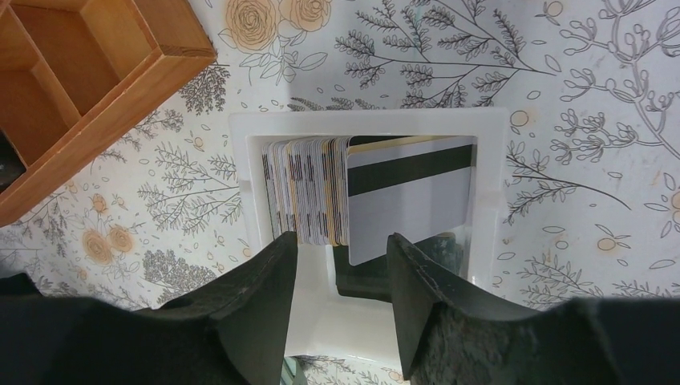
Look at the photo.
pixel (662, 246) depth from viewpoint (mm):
190
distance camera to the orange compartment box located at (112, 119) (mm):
242
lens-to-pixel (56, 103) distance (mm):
297
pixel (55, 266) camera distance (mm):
389
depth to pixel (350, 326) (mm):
246
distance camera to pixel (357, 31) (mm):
203
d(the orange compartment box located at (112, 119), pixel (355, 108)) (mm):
172
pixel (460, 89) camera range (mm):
196
